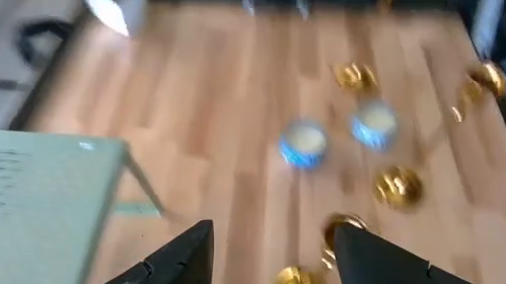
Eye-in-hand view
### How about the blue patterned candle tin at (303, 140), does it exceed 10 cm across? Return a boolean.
False

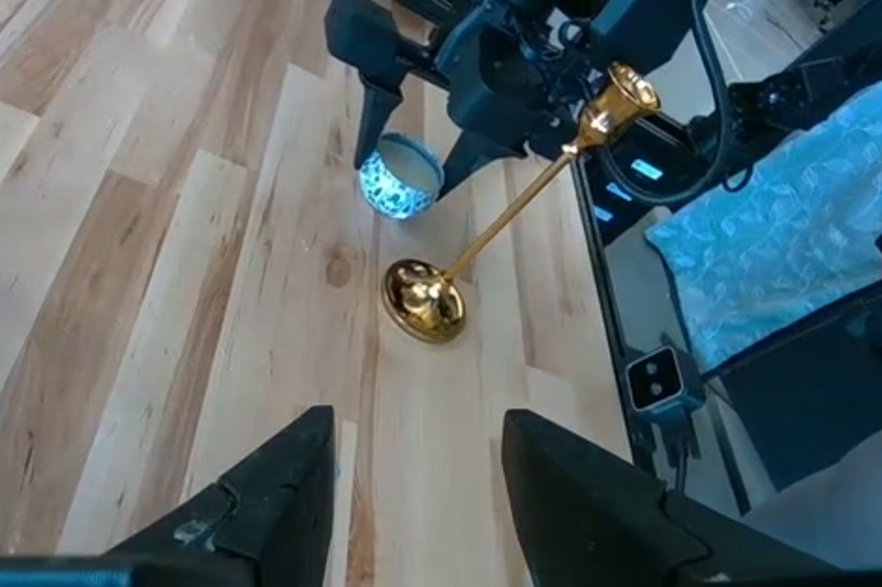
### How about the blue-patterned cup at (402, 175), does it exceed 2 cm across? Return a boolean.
True

